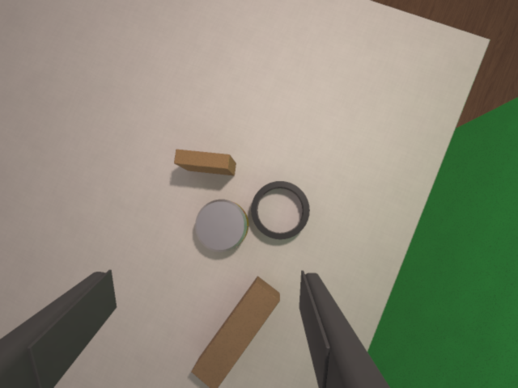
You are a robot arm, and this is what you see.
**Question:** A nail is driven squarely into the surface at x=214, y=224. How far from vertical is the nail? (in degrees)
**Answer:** About 0 degrees.

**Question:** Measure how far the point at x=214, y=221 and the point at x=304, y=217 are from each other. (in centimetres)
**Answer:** About 14.6cm.

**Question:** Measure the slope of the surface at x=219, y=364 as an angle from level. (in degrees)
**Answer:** About 0 degrees.

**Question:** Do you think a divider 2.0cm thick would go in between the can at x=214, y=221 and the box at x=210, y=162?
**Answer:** Yep.

